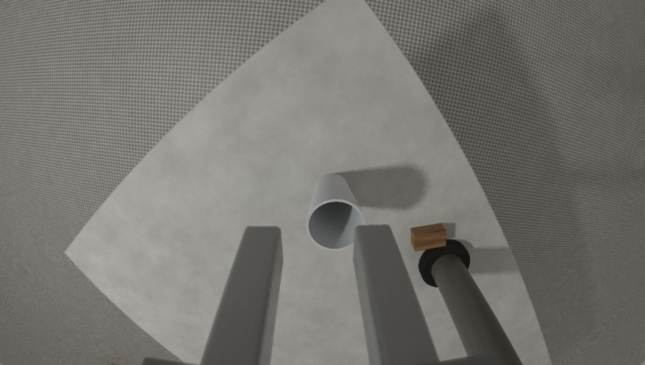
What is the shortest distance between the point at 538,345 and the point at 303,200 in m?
0.731

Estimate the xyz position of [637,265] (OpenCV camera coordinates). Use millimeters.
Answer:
(2206, 584, 1448)

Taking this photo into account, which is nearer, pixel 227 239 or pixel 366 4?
pixel 366 4

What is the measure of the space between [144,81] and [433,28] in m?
1.059

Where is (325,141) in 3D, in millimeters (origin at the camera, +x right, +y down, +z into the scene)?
(5, -57, 443)

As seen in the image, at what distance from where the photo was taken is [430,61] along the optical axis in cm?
103.2

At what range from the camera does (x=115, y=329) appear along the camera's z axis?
59.90 inches

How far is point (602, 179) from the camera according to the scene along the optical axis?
3.952 ft

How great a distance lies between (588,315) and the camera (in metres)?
1.575

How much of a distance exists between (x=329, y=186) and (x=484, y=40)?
984mm

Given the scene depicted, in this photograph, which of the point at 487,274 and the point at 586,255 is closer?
the point at 487,274

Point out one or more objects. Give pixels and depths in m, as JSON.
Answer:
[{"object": "block", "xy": [428, 236], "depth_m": 0.472}, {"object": "cup", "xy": [333, 216], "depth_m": 0.440}]

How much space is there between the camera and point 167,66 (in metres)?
1.023

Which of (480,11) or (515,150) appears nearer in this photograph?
(480,11)

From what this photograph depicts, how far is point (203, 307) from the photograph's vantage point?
555mm

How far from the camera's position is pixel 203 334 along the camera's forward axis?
1.918 feet

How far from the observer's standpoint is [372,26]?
1.268ft

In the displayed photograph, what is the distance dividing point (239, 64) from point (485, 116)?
0.919m
